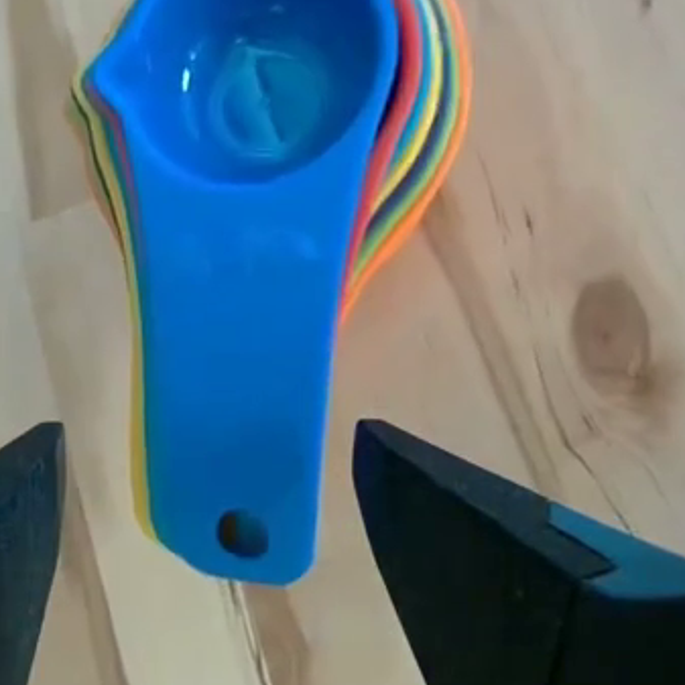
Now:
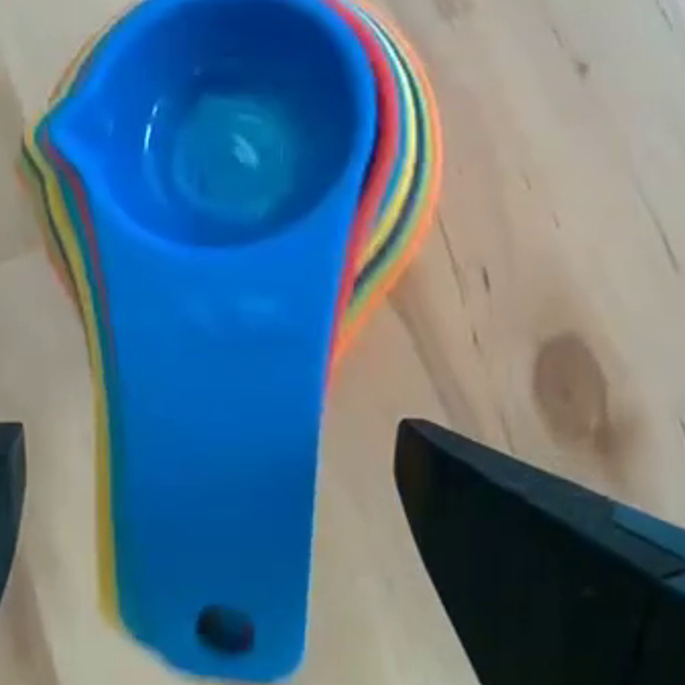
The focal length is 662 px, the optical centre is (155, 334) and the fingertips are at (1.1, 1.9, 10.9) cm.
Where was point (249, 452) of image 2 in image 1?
[265, 376]
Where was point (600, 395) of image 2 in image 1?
[643, 338]
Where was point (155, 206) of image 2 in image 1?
[190, 144]
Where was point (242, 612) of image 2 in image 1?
[257, 517]
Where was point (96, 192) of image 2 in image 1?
[134, 131]
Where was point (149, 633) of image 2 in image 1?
[177, 539]
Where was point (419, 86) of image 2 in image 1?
[446, 24]
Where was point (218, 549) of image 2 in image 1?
[237, 461]
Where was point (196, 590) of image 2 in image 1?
[216, 497]
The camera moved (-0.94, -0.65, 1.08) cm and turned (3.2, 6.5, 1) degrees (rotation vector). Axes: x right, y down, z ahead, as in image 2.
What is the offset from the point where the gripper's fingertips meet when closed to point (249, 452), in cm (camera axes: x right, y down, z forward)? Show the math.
In image 1: (265, 376)
Lens distortion: small
Without the rotation = (265, 376) rotated by (-3.2, -6.5, -1) degrees = (190, 411)
Shift in x = 190 - 249 = -59 px
Pixels from centre = 190 - 155 = 35 px
Depth = (focal length · move right - pixels from centre · move ahead) / shift = (662 · (-0.94) - 35 · 1.08) / (-59) = (-622.28 - 37.8) / (-59) = -660.08 / (-59) = 11.2 cm
Right of the camera = (x - centre x) · depth / focal length = (249 - 155) · 11.2 / 662 = 1.6 cm
Down from the camera = (y - centre y) · depth / focal length = (452 - 334) · 11.2 / 662 = 2.0 cm
Offset = (right, down, depth) - fingertips = (1.6, 2.0, 11.2) - (1.1, 1.9, 10.9) = (0.5, 0.1, 0.3) cm
Between the fingers? yes
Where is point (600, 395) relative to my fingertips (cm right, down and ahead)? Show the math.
In image 1: (643, 338)
Lens distortion: small
Without the rotation = (643, 338) rotated by (-3.2, -6.5, -1) degrees = (537, 366)
Shift in x = 537 - 600 = -63 px
Pixels from centre = 537 - 155 = 382 px
Depth = (focal length · move right - pixels from centre · move ahead) / shift = (662 · (-0.94) - 382 · 1.08) / (-63) = (-622.28 - 412.56) / (-63) = -1034.84 / (-63) = 16.4 cm
Right of the camera = (x - centre x) · depth / focal length = (600 - 155) · 16.4 / 662 = 11.0 cm
Down from the camera = (y - centre y) · depth / focal length = (395 - 334) · 16.4 / 662 = 1.5 cm
Offset = (right, down, depth) - fingertips = (11.0, 1.5, 16.4) - (1.1, 1.9, 10.9) = (9.9, -0.4, 5.5) cm
Between the fingers? no
